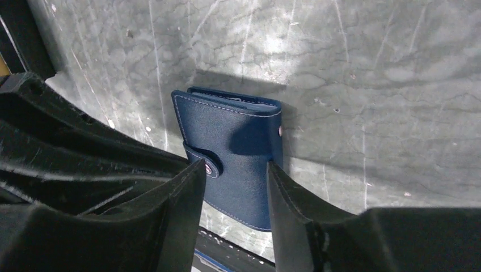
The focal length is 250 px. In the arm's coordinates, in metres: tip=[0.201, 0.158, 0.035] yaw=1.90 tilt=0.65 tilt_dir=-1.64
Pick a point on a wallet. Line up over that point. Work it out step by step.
Wallet: at (229, 121)
Going straight down, the gripper lands at: (245, 156)
Error right in the picture: about -0.010 m
Error up in the picture: about 0.023 m
Picture right, in the arm's axes = (cos(yaw), sin(yaw)) = (cos(1.90), sin(1.90)) = (-0.323, 0.946)
Picture up, in the arm's axes = (-sin(yaw), cos(yaw)) = (-0.946, -0.323)
Move = error right * picture right + error up * picture up = -0.010 * (-0.323, 0.946) + 0.023 * (-0.946, -0.323) = (-0.019, -0.017) m
New position = tip + move = (0.201, 0.158) + (-0.019, -0.017) = (0.182, 0.141) m
Distance to move = sqrt((-0.019)^2 + (-0.017)^2) = 0.025 m
Already lined up (within 0.02 m)? 0.025 >= 0.02, so no
